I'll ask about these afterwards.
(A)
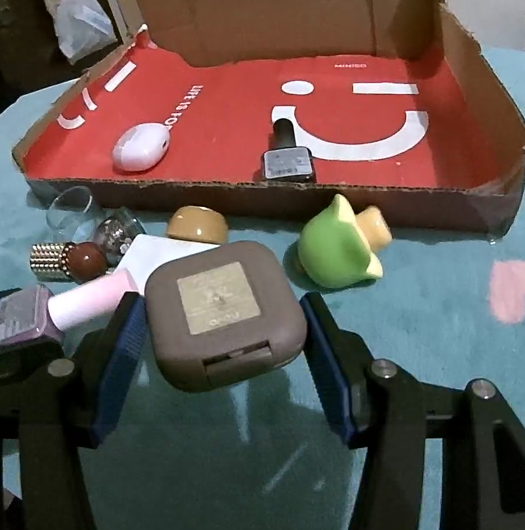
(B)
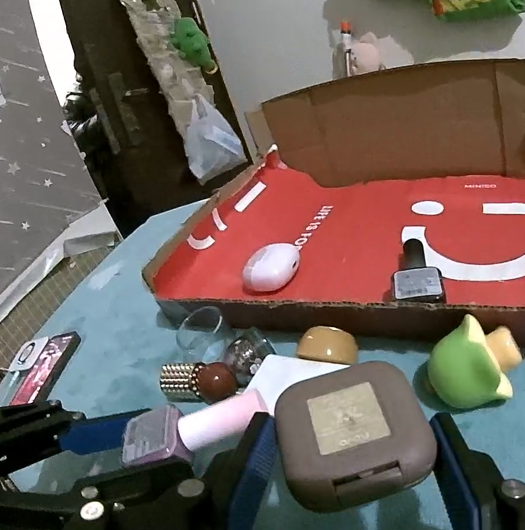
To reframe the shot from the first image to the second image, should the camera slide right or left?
left
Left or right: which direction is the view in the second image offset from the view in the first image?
left
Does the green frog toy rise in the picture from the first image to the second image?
no
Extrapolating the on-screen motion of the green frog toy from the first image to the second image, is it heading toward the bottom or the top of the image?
the bottom
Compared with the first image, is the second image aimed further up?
yes
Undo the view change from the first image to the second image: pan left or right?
right
